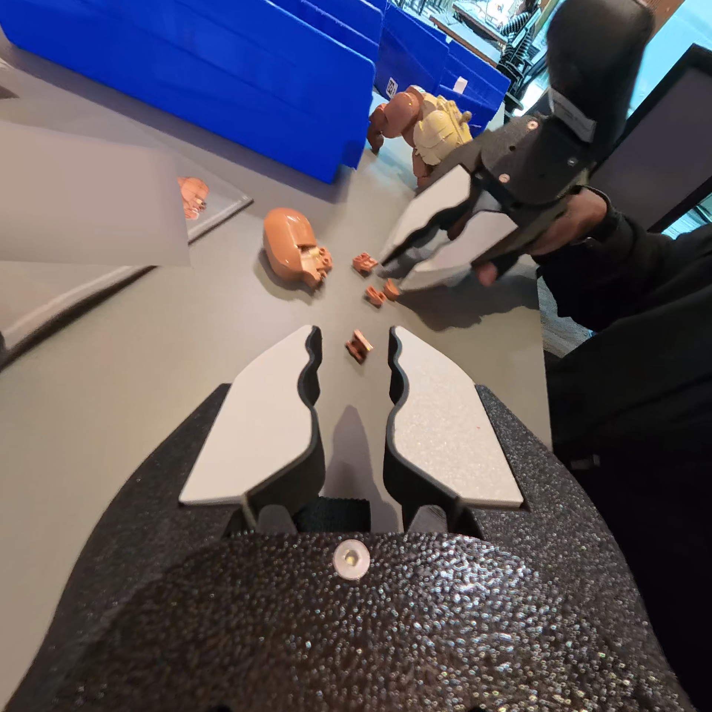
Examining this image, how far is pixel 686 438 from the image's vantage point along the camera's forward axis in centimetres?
20.3

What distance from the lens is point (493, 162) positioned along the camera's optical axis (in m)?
0.22

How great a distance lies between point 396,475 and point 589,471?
238 mm

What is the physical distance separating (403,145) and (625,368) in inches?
15.70

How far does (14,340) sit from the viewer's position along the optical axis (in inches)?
5.05

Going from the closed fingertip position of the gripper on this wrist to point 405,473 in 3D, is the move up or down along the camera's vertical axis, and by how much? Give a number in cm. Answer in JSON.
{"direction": "down", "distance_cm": 3.8}

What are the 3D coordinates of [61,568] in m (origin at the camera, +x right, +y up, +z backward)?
(-0.105, -0.076, -0.106)

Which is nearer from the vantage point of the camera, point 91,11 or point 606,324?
point 91,11

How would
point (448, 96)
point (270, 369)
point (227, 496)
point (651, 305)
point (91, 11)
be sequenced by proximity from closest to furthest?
point (227, 496), point (270, 369), point (91, 11), point (651, 305), point (448, 96)

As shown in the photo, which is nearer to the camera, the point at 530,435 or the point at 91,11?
the point at 530,435

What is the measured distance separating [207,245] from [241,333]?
7.5 cm

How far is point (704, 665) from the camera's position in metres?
0.14

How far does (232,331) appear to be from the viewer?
0.18 metres

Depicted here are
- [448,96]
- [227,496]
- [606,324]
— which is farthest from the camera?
[448,96]

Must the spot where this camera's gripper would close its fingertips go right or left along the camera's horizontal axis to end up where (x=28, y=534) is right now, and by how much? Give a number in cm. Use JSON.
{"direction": "left", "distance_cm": 11.7}

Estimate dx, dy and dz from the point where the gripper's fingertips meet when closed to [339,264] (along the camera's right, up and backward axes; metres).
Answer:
(-0.013, 0.064, -0.104)

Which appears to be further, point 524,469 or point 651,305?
point 651,305

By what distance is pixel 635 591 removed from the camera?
0.161 ft

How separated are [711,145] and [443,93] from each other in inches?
20.23

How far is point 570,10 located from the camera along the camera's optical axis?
0.453 ft

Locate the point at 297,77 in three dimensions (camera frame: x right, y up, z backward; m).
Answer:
(-0.045, 0.214, -0.229)

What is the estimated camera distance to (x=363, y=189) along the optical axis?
0.33m

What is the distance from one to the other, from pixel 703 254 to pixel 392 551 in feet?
1.44

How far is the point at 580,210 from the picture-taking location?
24.8cm

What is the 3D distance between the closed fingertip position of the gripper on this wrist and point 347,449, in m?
0.07

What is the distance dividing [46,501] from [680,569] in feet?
0.99

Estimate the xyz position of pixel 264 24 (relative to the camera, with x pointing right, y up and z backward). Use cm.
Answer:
(-6.3, 22.8, -20.6)
